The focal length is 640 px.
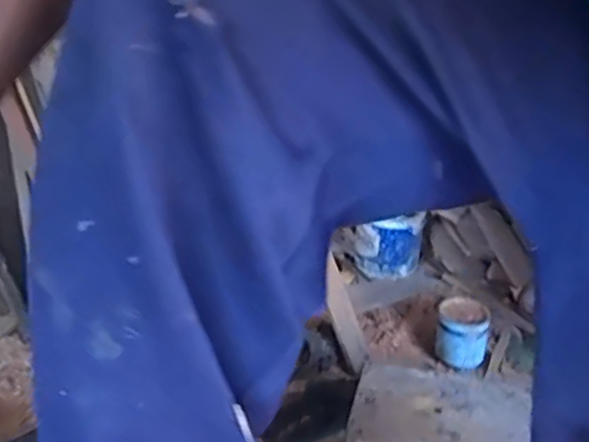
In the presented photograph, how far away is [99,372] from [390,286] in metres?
1.458

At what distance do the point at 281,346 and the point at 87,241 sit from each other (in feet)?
0.386

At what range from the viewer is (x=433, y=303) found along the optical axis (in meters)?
1.723

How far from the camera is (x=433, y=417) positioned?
109.5 cm

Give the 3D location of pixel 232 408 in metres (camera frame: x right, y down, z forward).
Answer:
(-0.034, 0.104, 0.357)

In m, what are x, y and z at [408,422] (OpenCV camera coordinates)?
(0.195, 0.345, 1.094)

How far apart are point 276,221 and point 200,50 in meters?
0.091

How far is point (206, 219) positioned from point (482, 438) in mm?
923

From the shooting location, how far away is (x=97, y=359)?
34.6 cm

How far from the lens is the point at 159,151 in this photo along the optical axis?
0.954 ft

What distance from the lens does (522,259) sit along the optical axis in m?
1.710

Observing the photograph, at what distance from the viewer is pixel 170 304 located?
1.061ft

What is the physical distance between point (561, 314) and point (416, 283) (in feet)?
4.293

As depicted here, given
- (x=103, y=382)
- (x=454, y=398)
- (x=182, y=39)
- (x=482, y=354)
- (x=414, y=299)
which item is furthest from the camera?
(x=414, y=299)

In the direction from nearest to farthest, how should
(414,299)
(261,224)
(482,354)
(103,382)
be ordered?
(261,224) → (103,382) → (482,354) → (414,299)

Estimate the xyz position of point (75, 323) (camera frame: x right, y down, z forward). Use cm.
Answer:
(-11.7, 5.5, 34.7)

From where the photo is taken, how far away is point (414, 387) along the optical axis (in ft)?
3.824

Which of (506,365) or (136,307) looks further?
(506,365)

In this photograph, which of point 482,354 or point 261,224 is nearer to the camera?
point 261,224

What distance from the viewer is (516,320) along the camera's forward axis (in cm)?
156.7

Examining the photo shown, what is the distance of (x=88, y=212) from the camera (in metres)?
0.324

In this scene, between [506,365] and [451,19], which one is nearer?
[451,19]

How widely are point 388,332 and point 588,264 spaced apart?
112.2 cm
